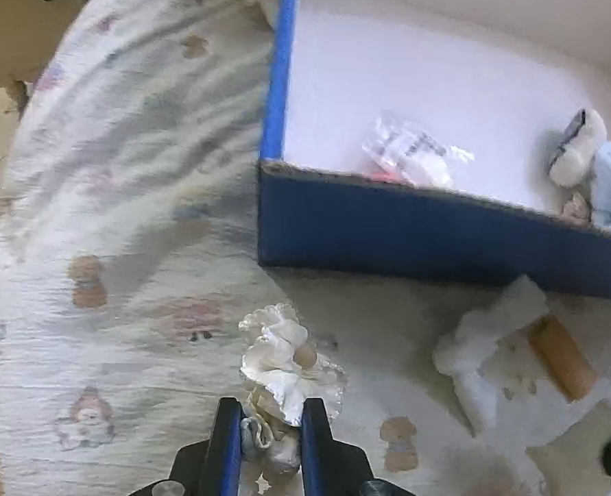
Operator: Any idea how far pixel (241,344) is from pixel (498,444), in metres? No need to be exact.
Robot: About 0.15 metres apart.
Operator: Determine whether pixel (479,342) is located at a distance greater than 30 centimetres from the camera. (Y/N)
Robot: N
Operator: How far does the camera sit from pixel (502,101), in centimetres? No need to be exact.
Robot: Pixel (502,101) sits about 27 centimetres away.
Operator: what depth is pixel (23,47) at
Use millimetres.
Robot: Around 698 millimetres.
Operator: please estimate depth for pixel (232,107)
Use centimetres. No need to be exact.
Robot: About 27 centimetres.
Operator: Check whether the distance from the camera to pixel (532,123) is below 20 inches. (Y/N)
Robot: Y
